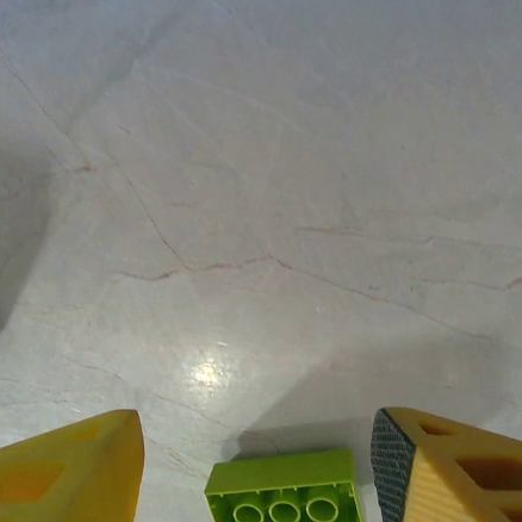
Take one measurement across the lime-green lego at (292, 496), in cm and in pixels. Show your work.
Actual size ≈ 6.5 cm
Endpoints: (206, 496), (356, 496)
Size in the image = 356 - 206 = 150 px
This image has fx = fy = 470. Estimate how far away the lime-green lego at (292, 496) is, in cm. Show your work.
Distance = focal length · actual size / size in the image = 470 · 6.5 / 150 = 20.4 cm
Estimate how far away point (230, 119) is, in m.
0.176
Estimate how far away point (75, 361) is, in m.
0.219
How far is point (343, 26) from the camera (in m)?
0.161
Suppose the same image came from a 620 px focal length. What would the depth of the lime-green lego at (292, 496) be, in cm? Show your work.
Distance = focal length · actual size / size in the image = 620 · 6.5 / 150 = 26.9 cm
